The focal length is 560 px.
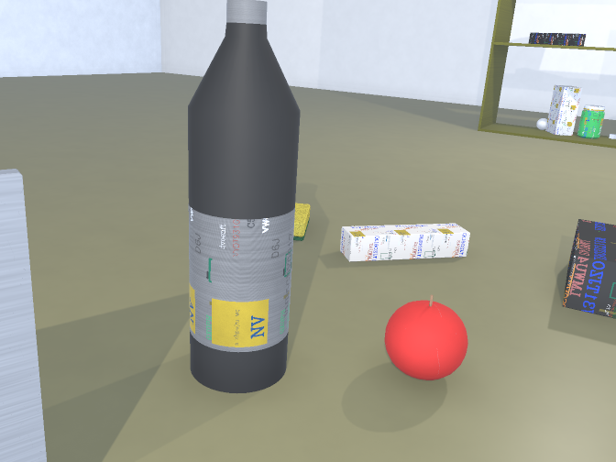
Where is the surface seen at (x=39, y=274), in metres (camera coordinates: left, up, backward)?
(0.325, -0.053, -0.674)

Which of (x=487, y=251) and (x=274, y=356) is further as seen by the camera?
(x=487, y=251)

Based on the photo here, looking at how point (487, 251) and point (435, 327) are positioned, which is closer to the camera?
point (435, 327)

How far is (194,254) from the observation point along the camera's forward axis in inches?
17.83

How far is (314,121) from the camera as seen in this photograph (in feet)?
6.740

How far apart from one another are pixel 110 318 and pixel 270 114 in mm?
307

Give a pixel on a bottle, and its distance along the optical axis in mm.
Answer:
(241,209), 423 mm

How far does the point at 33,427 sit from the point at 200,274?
18.5cm

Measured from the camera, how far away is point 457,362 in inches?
19.33

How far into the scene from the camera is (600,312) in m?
0.663

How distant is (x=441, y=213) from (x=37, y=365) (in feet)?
2.769

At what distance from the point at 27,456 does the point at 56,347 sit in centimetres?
24.6

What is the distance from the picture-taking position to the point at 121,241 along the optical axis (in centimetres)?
79.5

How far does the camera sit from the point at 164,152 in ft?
4.552

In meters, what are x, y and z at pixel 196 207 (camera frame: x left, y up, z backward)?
(0.087, 0.018, -0.438)

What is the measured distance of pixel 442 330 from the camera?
483 millimetres

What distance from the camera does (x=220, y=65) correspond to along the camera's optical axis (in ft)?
1.348
